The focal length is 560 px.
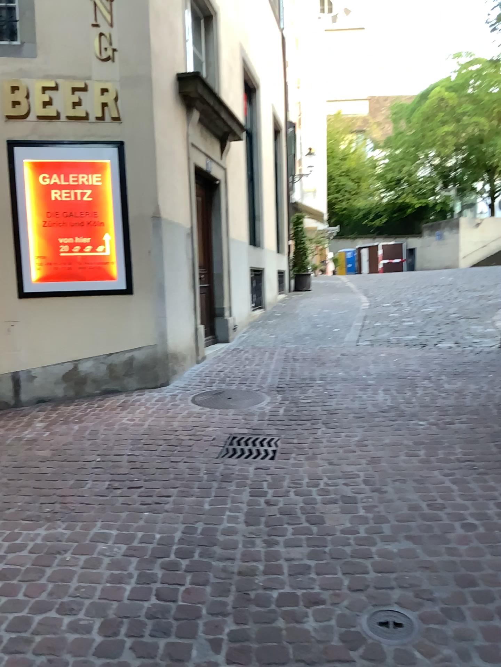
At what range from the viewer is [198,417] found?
15.4ft

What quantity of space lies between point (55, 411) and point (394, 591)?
3658 millimetres

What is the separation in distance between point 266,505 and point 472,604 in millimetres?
1160

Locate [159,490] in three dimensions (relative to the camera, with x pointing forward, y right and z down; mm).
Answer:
(3160, -512, 931)

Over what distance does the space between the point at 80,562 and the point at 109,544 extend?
0.60 feet

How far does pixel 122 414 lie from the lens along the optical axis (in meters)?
4.80

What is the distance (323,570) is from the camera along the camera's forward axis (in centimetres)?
231

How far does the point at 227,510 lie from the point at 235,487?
304 mm

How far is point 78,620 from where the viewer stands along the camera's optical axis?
6.59 feet

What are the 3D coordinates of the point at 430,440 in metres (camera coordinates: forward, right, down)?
(3.75, 1.22, 0.77)

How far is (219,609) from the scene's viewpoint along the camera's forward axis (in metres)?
2.08

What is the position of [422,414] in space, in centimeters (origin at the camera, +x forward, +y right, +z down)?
(431, 134, 68)

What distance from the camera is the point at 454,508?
278cm

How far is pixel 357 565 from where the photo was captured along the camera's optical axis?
2328 mm

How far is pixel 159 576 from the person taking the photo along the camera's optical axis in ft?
7.52

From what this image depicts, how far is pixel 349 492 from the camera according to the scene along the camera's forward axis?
3047 mm

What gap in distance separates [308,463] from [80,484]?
1380mm
